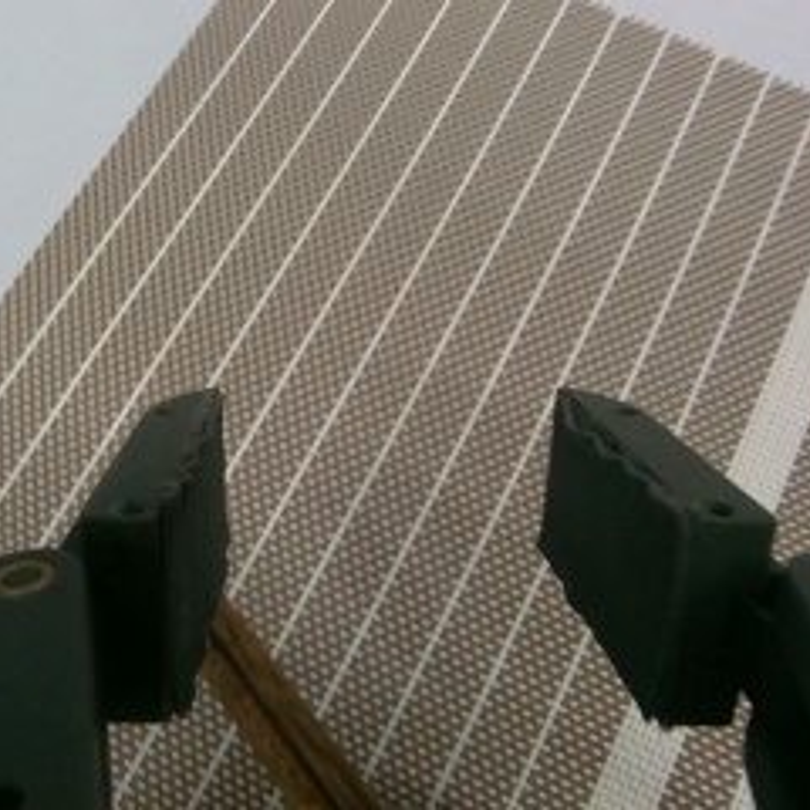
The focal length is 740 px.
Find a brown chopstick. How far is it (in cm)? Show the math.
Location: (281, 730)
Opposite edges: (251, 740), (306, 702)
Span in the image = sqrt((306 - 251)^2 + (740 - 702)^2) = 67 px
Actual span ≈ 1.2 cm
Distance from the camera = focal length * actual span / span in the image = 740 * 1.2 / 67 = 13.3 cm
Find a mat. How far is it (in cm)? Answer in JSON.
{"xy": [555, 204], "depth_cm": 16.4}
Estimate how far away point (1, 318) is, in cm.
15.8
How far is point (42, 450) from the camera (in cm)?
15.0
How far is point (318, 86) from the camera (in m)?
0.172
